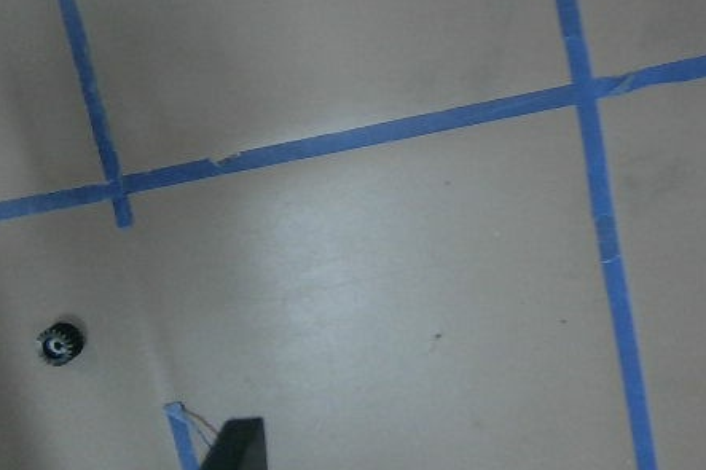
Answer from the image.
Input: Report fingertip-to-small dark toothed bearing gear range. I need it in meters. A rough figure will do.
Output: 0.33 meters
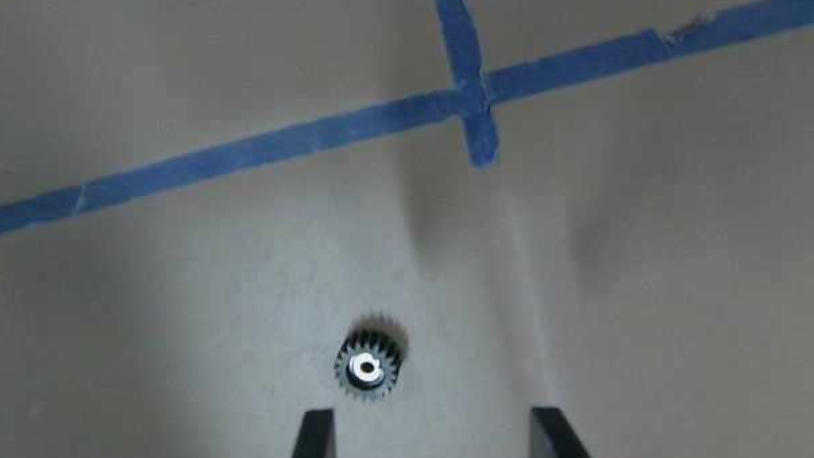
Input: Report fingertip-to-small dark toothed bearing gear range. I need it in meters. A rough figure will do.
Output: 0.06 meters
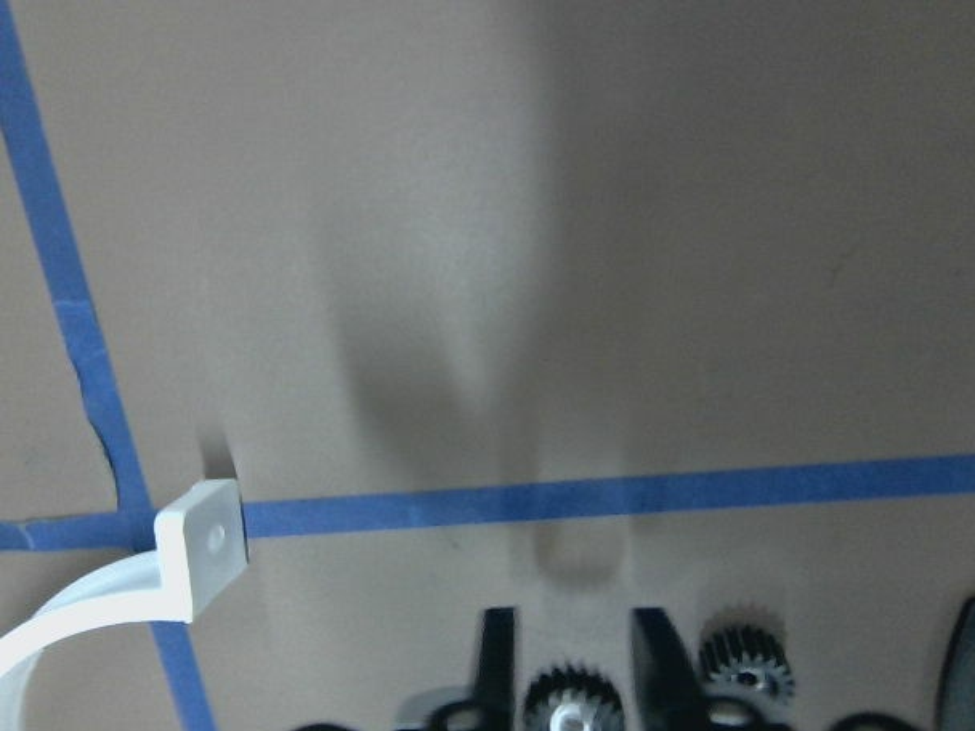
Input: Report fingertip-to-small dark toothed bearing gear located at x=743, y=658 range. I need it in meters. A rough figure will do.
Output: 0.05 meters
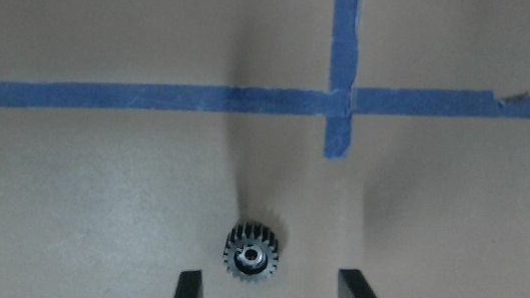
Input: Report fingertip-to-small dark toothed bearing gear range. I need it in meters. A rough figure will do.
Output: 0.03 meters
